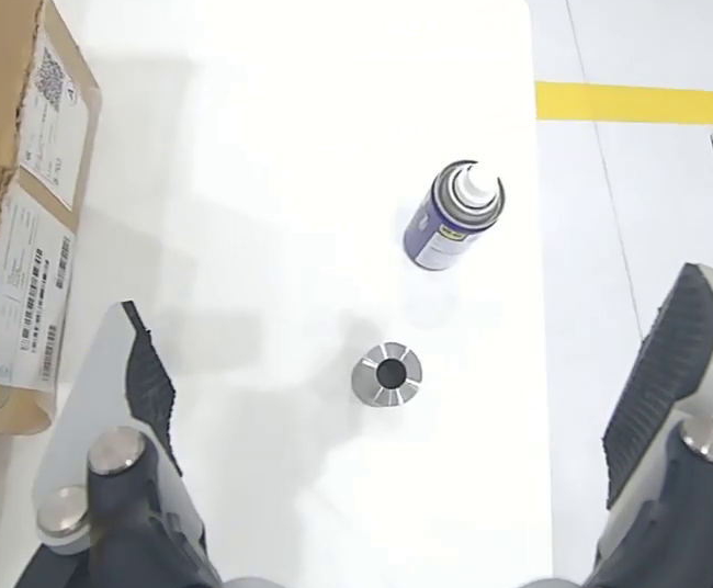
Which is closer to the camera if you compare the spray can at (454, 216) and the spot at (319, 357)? spray can at (454, 216)
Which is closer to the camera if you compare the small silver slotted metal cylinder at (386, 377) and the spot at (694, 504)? spot at (694, 504)
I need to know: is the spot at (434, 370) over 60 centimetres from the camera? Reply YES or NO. NO.
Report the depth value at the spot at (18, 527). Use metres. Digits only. 0.330
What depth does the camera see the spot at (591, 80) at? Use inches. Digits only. 45.5
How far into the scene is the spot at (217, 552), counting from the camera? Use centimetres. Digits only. 33.8
